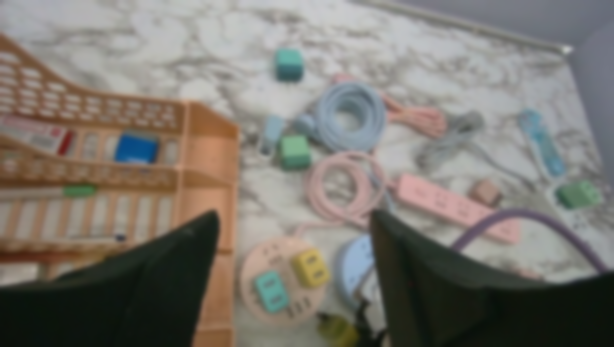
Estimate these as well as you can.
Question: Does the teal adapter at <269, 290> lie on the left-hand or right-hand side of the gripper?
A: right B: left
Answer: B

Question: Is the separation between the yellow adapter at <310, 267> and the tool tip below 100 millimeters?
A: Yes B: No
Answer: B

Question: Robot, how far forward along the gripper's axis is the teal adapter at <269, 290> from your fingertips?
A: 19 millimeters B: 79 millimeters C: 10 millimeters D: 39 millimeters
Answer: D

